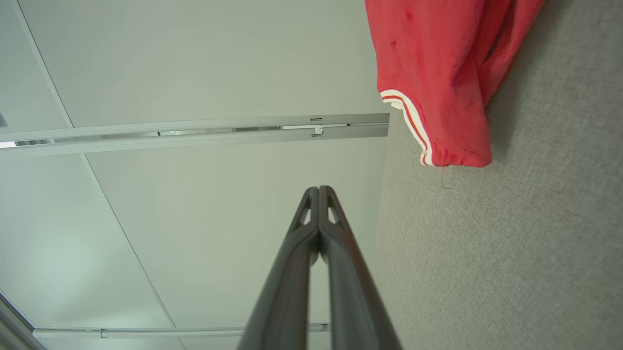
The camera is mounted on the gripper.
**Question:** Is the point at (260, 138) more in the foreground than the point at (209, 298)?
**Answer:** yes

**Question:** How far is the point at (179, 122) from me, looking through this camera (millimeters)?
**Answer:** 535

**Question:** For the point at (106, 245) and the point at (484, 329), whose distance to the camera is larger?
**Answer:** point at (106, 245)

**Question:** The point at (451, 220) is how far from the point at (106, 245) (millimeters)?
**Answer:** 888

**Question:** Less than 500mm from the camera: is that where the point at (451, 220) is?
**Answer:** yes

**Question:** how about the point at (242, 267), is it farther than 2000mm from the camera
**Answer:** no

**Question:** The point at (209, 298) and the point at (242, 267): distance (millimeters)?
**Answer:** 191

